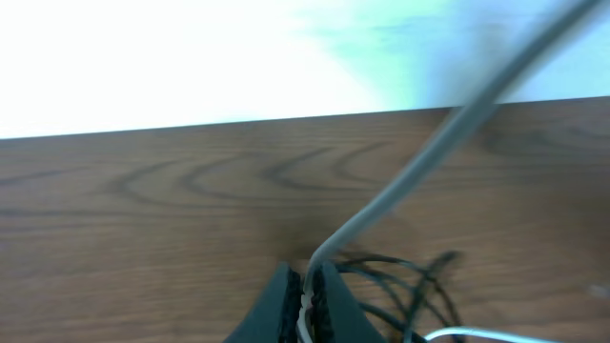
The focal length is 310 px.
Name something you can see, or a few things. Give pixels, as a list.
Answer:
- white cable (419,162)

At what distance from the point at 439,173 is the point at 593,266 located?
0.660 ft

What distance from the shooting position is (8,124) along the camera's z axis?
410mm

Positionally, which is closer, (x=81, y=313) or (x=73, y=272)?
(x=81, y=313)

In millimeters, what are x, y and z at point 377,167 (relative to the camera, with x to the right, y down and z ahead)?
(99, -7, 437)

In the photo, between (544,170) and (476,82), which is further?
(476,82)

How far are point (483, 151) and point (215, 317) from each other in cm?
42.9

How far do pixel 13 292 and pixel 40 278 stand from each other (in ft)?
0.08

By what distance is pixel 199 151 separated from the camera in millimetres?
437

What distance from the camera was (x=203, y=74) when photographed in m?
0.40

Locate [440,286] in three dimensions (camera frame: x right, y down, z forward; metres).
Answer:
(0.148, 0.127, 0.341)

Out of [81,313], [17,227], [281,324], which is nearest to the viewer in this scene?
[281,324]

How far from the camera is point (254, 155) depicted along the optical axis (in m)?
0.44

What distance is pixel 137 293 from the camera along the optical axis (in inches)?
12.63

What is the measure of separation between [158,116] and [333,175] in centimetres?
26.2

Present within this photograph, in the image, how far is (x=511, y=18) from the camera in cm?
40.7

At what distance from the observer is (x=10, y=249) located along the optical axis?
341 mm

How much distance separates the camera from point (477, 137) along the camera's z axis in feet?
1.58
